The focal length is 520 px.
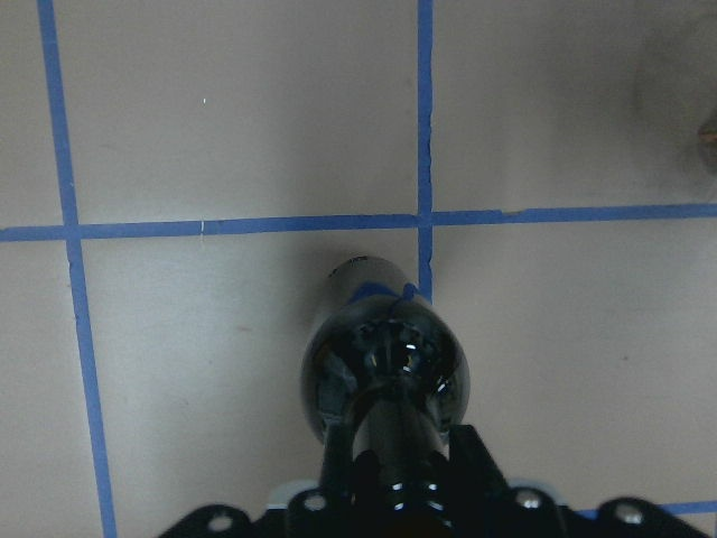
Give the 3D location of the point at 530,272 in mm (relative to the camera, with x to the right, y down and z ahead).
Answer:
(120, 4, 373)

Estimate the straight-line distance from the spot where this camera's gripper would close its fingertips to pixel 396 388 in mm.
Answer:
34

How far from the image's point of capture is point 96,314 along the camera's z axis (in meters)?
0.361

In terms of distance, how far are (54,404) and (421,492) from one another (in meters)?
0.342

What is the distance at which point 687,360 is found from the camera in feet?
1.287

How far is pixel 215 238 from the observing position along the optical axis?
35.7cm

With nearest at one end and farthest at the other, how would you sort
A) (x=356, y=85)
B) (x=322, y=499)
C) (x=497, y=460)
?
(x=322, y=499) < (x=356, y=85) < (x=497, y=460)

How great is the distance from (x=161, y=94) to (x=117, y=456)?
260 mm

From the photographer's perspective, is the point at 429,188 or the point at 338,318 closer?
the point at 338,318

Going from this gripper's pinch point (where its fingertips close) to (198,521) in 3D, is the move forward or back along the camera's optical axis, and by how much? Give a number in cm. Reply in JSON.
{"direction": "back", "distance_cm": 5.6}

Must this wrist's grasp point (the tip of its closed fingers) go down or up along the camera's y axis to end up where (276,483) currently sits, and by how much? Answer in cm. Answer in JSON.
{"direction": "down", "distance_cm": 10.4}

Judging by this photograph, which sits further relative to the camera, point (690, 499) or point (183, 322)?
point (690, 499)

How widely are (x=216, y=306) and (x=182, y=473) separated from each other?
132mm

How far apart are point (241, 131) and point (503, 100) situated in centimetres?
17.8

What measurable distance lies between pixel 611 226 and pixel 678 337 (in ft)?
0.337

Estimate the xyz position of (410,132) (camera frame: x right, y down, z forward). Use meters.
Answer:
(0.032, -0.092, 0.352)

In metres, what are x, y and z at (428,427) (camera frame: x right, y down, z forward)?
(0.021, 0.052, 0.168)

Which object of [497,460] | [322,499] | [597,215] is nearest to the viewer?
[322,499]

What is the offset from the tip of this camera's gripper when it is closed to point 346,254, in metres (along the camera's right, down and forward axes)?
(-0.024, -0.068, 0.203)

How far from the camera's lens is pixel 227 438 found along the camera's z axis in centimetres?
38.2

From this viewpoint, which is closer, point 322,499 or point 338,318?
point 322,499

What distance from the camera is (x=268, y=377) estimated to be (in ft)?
1.233

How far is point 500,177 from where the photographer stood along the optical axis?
0.360 m

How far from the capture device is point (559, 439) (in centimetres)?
39.8

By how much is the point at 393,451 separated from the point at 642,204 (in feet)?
1.011

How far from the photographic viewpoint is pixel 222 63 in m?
0.337

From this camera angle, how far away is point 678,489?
0.411m
